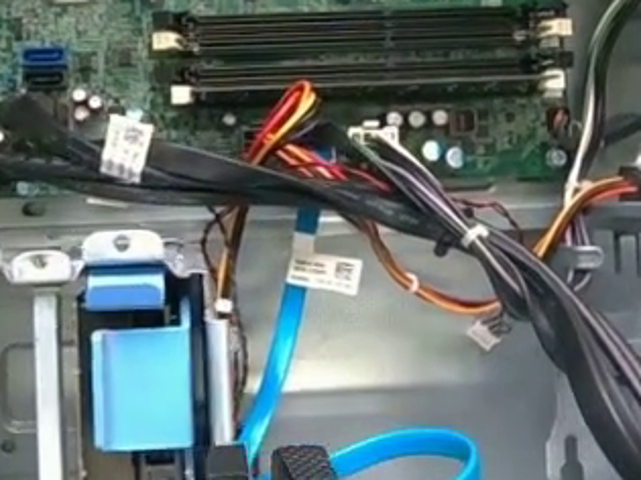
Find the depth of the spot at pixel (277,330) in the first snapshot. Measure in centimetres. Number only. 28.4
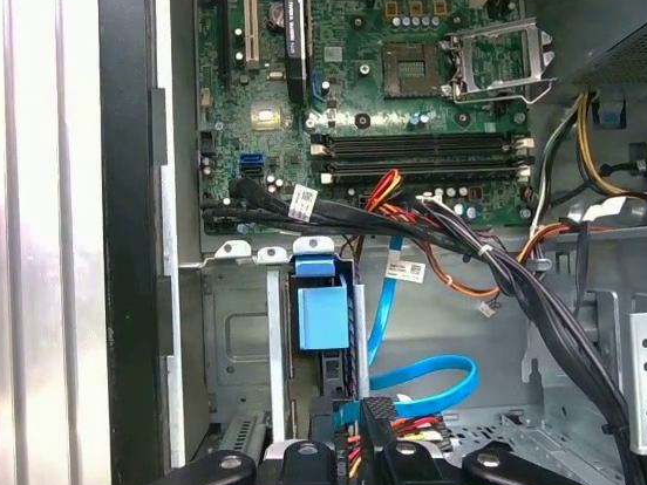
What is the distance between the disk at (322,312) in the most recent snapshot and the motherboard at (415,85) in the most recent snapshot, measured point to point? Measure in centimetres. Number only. 22.0
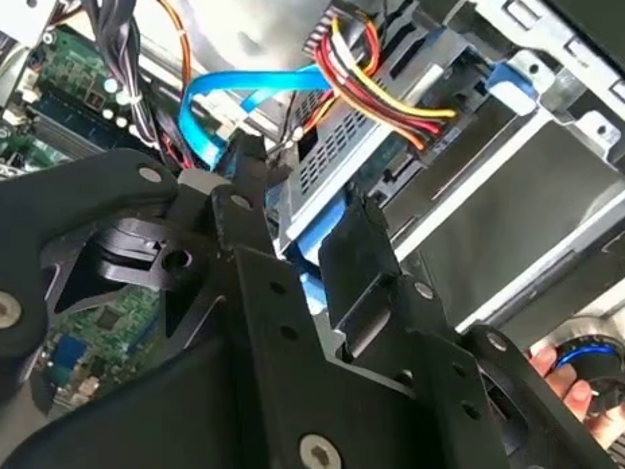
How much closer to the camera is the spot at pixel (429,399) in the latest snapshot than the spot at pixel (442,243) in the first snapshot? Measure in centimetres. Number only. 19.0
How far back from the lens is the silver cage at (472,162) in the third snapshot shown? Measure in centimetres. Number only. 20.5
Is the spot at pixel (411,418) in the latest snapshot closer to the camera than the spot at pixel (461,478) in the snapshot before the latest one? yes
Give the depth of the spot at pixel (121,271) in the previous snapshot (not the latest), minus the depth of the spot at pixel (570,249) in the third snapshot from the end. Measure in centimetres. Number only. -13.2
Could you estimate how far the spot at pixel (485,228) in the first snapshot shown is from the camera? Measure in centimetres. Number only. 26.9
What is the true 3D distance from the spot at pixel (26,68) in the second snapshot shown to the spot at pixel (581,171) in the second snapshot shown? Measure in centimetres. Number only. 42.5
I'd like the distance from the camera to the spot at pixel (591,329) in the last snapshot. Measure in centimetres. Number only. 45.8
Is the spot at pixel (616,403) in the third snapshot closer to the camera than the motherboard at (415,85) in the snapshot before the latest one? no
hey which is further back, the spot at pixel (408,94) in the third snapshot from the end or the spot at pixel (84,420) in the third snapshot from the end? spot at pixel (408,94) in the third snapshot from the end
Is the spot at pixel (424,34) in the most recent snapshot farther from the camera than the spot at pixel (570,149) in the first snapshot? no
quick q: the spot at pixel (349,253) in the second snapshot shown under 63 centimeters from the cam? yes
